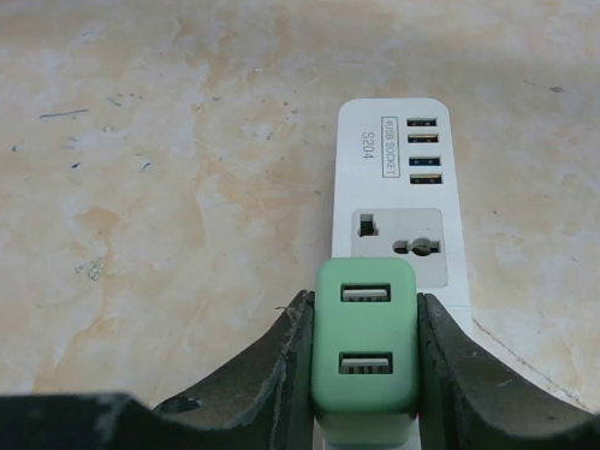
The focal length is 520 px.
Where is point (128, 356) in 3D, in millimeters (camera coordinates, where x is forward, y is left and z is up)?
(208, 65, -51)

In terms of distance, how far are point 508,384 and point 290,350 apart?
41 millimetres

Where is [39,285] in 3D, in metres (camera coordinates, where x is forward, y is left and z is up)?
(0.230, 0.108, -0.026)

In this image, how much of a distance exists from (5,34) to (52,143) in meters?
0.10

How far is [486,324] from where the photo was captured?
19.9cm

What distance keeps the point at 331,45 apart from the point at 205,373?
0.20 metres

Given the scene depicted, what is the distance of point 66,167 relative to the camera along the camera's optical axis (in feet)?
0.88

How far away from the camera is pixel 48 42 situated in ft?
1.06

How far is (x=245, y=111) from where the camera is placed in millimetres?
278

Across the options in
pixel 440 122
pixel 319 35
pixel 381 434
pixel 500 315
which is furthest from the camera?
pixel 319 35

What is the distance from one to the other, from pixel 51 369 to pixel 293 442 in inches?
6.12

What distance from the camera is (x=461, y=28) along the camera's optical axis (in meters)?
0.30

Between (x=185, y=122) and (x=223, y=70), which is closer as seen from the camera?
(x=185, y=122)

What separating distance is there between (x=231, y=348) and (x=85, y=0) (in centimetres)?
25.8

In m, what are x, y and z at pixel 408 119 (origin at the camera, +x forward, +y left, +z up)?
(0.223, -0.047, 0.046)

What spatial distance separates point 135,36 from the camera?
0.32 meters

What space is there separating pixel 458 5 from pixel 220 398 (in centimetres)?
30.8

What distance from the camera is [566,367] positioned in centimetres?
18.5

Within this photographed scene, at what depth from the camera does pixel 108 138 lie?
0.28 metres

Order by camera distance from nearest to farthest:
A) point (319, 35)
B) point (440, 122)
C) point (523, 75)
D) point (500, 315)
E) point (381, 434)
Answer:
point (381, 434), point (500, 315), point (440, 122), point (523, 75), point (319, 35)

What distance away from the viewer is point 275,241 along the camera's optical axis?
0.758 feet

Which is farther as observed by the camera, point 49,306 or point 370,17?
point 370,17

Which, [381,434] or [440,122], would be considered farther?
[440,122]
